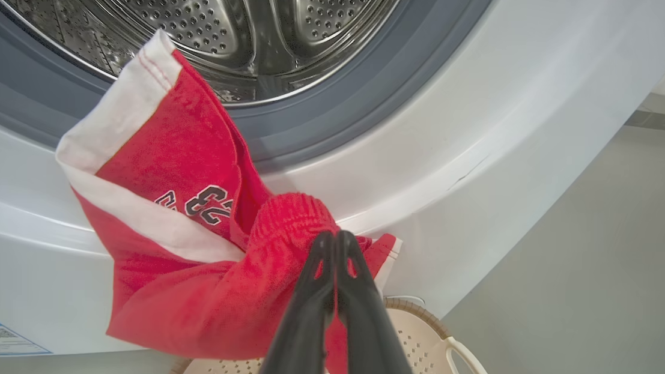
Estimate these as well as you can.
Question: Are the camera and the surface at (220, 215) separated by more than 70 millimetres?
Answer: Yes

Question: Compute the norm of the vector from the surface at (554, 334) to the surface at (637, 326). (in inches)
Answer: About 7.3 inches

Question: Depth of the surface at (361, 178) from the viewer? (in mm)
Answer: About 220 millimetres

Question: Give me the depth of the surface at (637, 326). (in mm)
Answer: About 491 millimetres

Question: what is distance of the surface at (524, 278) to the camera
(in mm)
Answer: About 543 millimetres

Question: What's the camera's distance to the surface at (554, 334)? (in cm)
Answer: About 46.6 centimetres

